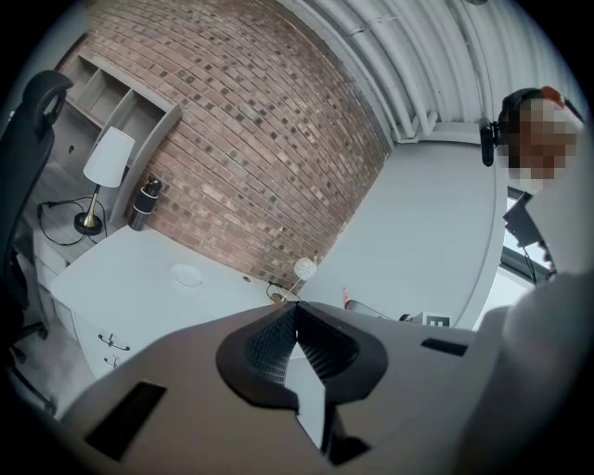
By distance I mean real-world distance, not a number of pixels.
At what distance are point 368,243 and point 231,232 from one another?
40.19 inches

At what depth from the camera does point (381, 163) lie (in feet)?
4.08

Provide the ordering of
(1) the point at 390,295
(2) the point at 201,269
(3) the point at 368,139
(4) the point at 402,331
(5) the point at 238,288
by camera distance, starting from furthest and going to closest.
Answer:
(3) the point at 368,139, (1) the point at 390,295, (5) the point at 238,288, (2) the point at 201,269, (4) the point at 402,331

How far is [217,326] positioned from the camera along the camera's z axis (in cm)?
6.4

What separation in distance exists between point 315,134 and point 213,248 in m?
0.98

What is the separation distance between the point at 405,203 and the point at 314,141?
0.90 metres

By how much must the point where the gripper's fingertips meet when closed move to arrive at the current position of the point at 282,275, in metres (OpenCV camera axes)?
(-0.108, 0.265, 0.979)

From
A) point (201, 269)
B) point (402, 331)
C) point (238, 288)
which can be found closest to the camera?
point (402, 331)

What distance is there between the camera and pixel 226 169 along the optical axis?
0.67 meters

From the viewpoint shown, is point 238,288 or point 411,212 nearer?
point 238,288

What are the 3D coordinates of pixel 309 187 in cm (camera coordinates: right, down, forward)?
(9.9, -32.9, 94.2)

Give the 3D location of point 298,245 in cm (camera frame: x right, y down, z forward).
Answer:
(2.4, 7.9, 106.4)

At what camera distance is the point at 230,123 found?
1.922 ft

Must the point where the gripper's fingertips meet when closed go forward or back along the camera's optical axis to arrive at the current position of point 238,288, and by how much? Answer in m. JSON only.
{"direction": "forward", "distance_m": 0.615}

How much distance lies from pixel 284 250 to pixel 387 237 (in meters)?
0.82

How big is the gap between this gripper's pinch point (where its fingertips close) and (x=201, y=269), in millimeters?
736

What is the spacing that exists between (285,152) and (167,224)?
2.598 feet

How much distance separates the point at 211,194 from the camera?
671mm

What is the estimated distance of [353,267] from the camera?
3.488ft

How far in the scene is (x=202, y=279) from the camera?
0.56m

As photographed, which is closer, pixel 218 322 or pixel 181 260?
pixel 218 322

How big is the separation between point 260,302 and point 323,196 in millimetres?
843

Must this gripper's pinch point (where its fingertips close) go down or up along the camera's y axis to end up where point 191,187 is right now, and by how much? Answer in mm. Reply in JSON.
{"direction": "up", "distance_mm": 299}

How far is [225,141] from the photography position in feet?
2.01

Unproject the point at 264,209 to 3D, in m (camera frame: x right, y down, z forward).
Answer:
(-0.191, -0.160, 0.842)

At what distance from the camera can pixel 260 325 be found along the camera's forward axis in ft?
0.23

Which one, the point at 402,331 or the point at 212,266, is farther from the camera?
the point at 212,266
